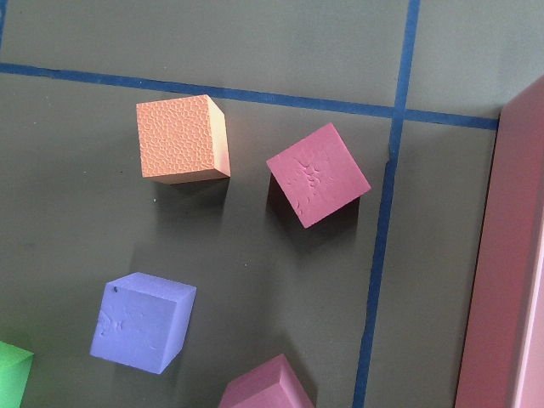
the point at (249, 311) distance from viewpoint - 363 mm
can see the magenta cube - true
